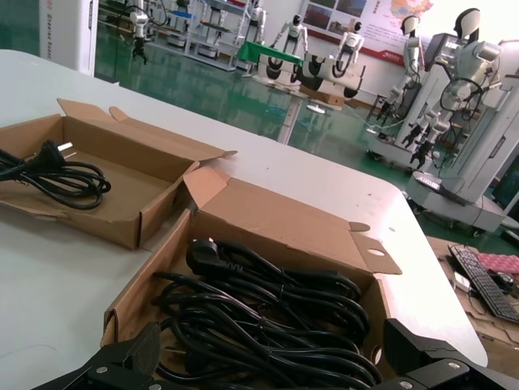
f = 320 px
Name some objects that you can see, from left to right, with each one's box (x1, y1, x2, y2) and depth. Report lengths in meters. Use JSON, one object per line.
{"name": "cardboard box", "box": [0, 99, 235, 249], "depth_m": 0.508}
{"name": "black power cable", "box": [0, 141, 111, 210], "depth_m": 0.419}
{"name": "cardboard box", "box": [101, 167, 401, 358], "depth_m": 0.420}
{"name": "humanoid robot", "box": [130, 0, 148, 64], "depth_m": 2.120}
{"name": "black power cable", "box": [153, 240, 382, 390], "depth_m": 0.280}
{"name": "metal shelf rack", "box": [186, 0, 251, 72], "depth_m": 4.330}
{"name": "humanoid robot", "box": [203, 3, 227, 46], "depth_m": 4.185}
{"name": "green cloth", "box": [237, 41, 303, 66], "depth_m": 3.847}
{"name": "humanoid robot", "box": [246, 0, 266, 45], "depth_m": 4.149}
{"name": "humanoid robot", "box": [270, 15, 308, 54], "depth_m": 3.884}
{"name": "cardboard box", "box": [299, 85, 345, 106], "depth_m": 1.613}
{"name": "humanoid robot", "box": [336, 22, 364, 68], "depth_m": 3.790}
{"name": "humanoid robot", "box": [377, 15, 421, 119], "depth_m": 2.389}
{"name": "humanoid robot", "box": [403, 8, 502, 169], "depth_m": 1.782}
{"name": "cardboard box", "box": [427, 237, 519, 379], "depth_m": 0.879}
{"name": "black computer keyboard", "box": [449, 247, 519, 323], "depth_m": 1.002}

